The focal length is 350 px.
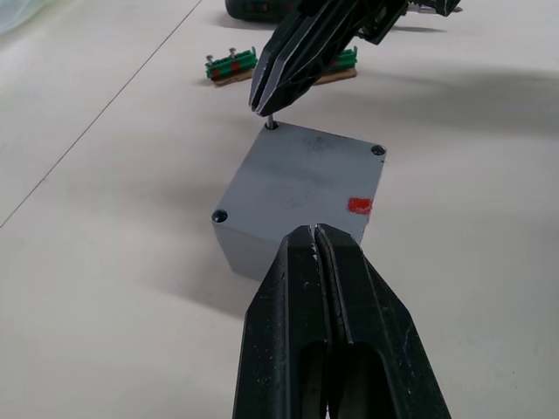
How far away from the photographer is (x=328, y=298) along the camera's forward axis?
0.07 m

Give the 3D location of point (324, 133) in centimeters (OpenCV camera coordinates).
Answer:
(2.5, -4.4, 20.0)

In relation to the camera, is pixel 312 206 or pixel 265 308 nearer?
pixel 265 308

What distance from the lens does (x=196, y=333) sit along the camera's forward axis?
7.76 inches

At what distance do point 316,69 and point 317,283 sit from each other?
0.15 meters

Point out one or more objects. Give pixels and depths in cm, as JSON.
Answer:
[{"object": "small screw", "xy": [272, 123], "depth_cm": 20.0}]

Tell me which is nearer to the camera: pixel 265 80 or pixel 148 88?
pixel 265 80

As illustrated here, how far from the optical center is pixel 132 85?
1.086ft

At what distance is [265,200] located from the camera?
179 mm

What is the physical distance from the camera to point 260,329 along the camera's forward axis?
61 millimetres

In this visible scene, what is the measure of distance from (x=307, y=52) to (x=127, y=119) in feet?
0.65

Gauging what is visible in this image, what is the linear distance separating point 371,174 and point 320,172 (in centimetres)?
2.8

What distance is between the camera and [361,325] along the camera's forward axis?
0.06 meters

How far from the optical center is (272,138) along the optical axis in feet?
0.65

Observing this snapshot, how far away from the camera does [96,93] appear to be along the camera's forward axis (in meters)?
0.33

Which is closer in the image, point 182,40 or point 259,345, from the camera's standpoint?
point 259,345

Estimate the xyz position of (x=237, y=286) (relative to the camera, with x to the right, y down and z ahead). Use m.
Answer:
(-0.027, 0.048, 0.211)

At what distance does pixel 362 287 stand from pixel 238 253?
13.1cm
